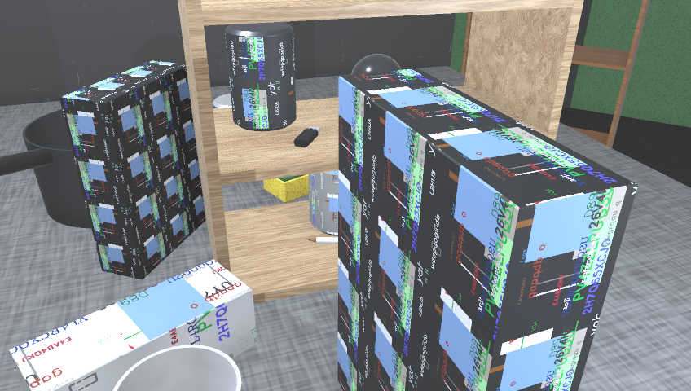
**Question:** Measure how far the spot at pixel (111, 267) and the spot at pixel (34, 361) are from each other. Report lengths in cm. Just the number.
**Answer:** 21.9

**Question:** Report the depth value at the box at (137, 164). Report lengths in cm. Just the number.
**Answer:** 59.3

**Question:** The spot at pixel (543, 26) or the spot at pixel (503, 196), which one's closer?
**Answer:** spot at pixel (503, 196)

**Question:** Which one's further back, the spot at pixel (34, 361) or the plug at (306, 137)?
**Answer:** plug at (306, 137)

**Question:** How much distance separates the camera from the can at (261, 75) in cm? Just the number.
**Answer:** 58.2

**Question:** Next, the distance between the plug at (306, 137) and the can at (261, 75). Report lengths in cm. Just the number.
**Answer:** 8.2

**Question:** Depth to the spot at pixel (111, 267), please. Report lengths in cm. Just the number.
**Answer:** 64.1

